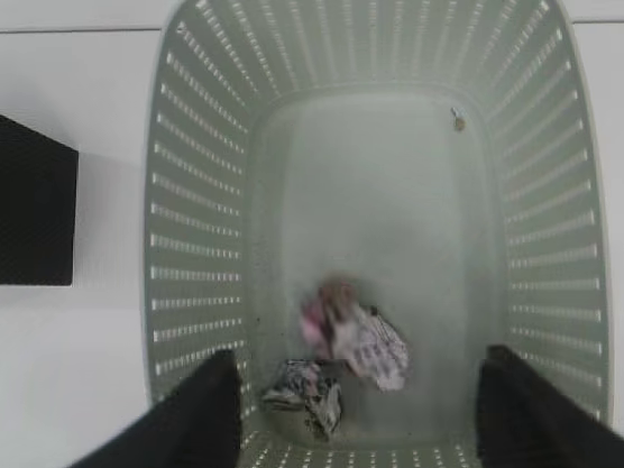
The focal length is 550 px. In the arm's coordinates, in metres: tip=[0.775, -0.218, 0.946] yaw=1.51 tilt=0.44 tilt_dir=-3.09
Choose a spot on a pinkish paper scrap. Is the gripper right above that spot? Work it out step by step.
Pinkish paper scrap: pixel (354, 337)
Spot straight below the gripper: (366, 301)
Error right in the picture ≈ -0.006 m
Error up in the picture ≈ -0.016 m
Picture right, in the arm's axes = (cos(yaw), sin(yaw)) = (cos(1.51), sin(1.51)) = (0.061, 0.998)
Picture up, in the arm's axes = (-sin(yaw), cos(yaw)) = (-0.998, 0.061)
Move = error right × picture right + error up × picture up = -0.006 × (0.061, 0.998) + (-0.016) × (-0.998, 0.061) = (0.016, -0.007) m
New position = tip + move = (0.775, -0.218) + (0.016, -0.007) = (0.791, -0.225) m
Length of the move = √(0.016² + (-0.007)²) = 0.017 m
Lined up (within 0.02 m)? 0.017 < 0.02, so yes
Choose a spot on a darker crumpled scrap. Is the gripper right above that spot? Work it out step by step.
Darker crumpled scrap: pixel (304, 393)
Spot straight below the gripper: (366, 301)
Error right in the picture ≈ -0.029 m
Error up in the picture ≈ -0.041 m
Picture right, in the arm's axes = (cos(yaw), sin(yaw)) = (cos(1.51), sin(1.51)) = (0.061, 0.998)
Picture up, in the arm's axes = (-sin(yaw), cos(yaw)) = (-0.998, 0.061)
Move = error right × picture right + error up × picture up = -0.029 × (0.061, 0.998) + (-0.041) × (-0.998, 0.061) = (0.039, -0.031) m
New position = tip + move = (0.775, -0.218) + (0.039, -0.031) = (0.814, -0.249) m
Length of the move = √(0.039² + (-0.031)²) = 0.050 m
Lined up (within 0.02 m)? 0.050 ≥ 0.02, so no
